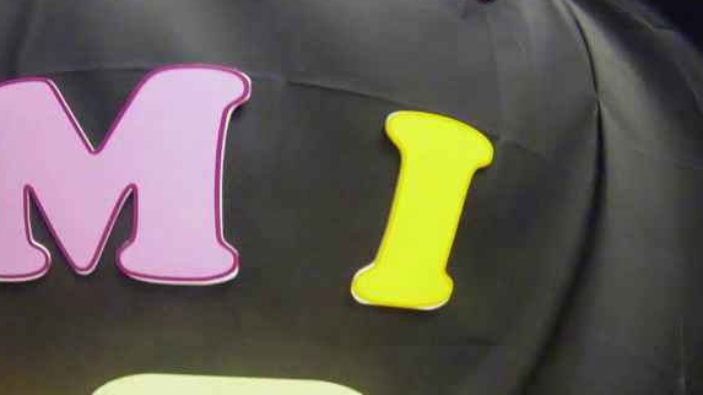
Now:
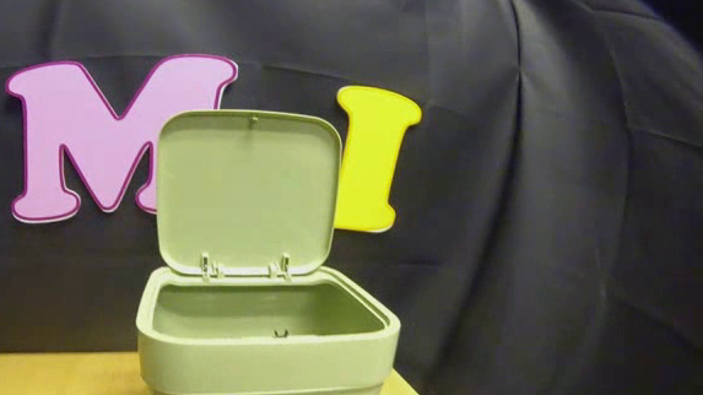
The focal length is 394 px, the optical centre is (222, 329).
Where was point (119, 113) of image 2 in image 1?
[96, 145]
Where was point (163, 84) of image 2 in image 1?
[152, 105]
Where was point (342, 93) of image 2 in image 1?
[393, 121]
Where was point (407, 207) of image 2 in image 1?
[468, 275]
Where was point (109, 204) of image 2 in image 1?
[84, 264]
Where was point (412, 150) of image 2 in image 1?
[480, 199]
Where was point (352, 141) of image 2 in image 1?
[404, 186]
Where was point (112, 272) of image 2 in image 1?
[97, 340]
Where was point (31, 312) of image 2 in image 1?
[5, 376]
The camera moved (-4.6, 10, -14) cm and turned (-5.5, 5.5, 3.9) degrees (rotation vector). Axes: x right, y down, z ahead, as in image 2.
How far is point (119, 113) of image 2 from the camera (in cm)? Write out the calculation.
In image 1: (96, 145)
Lens distortion: too large to triangulate
Depth by eye ≈ 48.9 cm
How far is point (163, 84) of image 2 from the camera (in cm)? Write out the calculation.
In image 1: (152, 105)
Lens distortion: too large to triangulate
Depth by eye ≈ 47.1 cm
